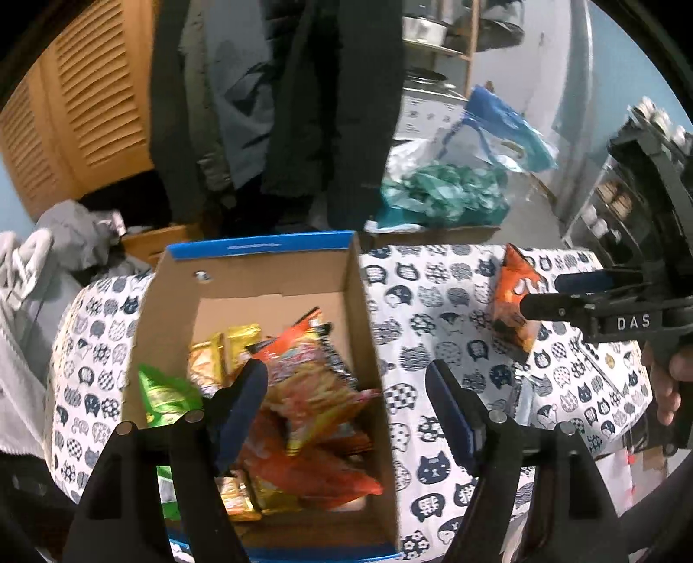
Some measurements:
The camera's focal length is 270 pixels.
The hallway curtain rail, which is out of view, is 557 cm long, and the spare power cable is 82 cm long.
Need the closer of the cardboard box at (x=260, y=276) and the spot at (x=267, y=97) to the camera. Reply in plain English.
The closer one is the cardboard box at (x=260, y=276).
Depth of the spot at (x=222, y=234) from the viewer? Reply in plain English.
About 79.5 cm from the camera.
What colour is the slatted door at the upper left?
Orange-brown
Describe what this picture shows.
A robot or hand-held gripper is over a table with a cat-patterned cloth, where an open cardboard box holds colourful snack-like packets and another orange packet lies to the right, with dark clothes hanging behind.
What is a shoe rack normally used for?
It is used for storing shoes and keeping them tidy.
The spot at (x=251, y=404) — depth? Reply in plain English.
The spot at (x=251, y=404) sits about 9.1 cm away.
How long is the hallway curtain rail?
The hallway curtain rail is 557 cm long.
